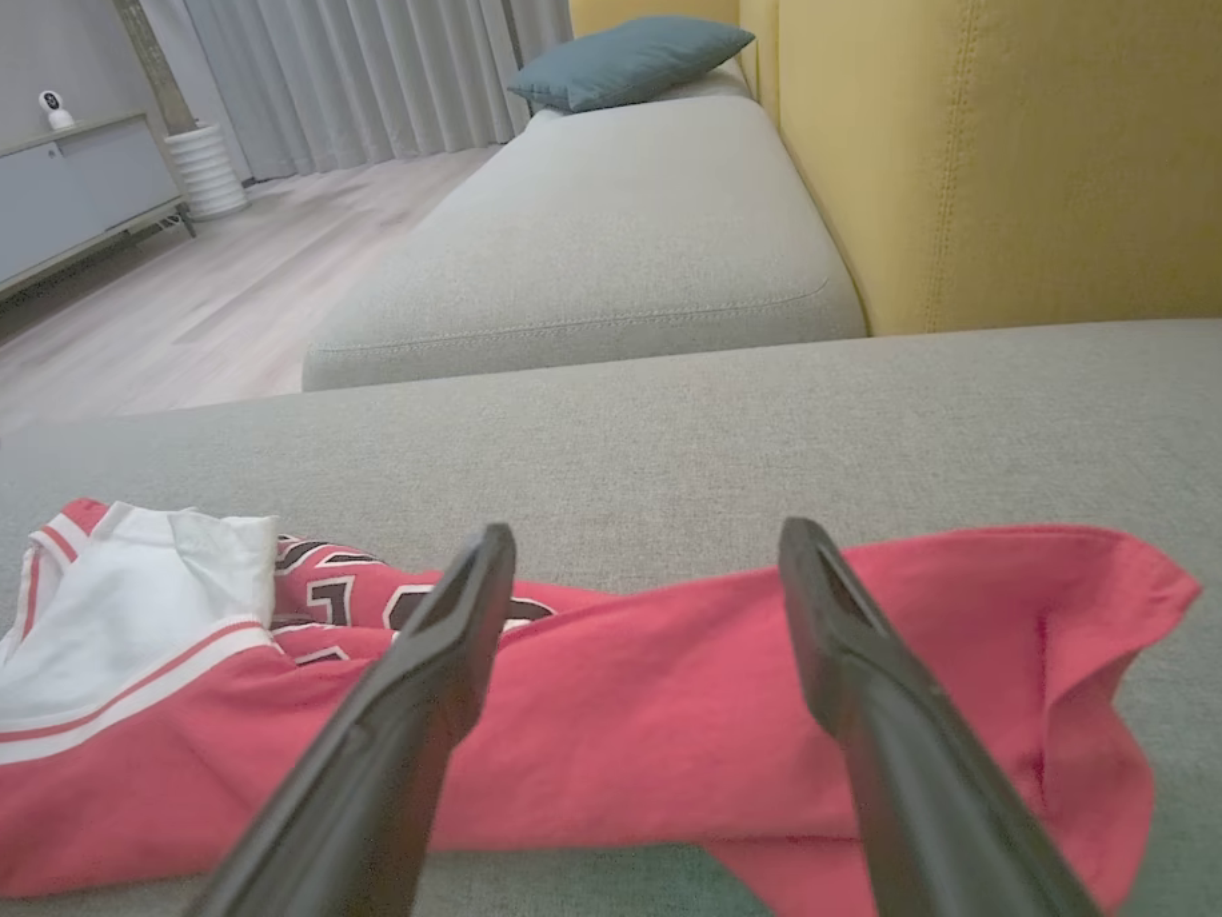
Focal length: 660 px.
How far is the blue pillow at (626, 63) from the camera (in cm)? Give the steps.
True size ≈ 53.7 cm
Endpoints: (524, 98), (737, 27)
Apparent size = sqrt((737 - 524)^2 + (98 - 27)^2) = 225 px
Distance = focal length * true size / apparent size = 660 * 53.7 / 225 = 157.5 cm
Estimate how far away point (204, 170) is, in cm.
291.1
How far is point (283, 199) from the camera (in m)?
3.184
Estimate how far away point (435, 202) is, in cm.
260.9
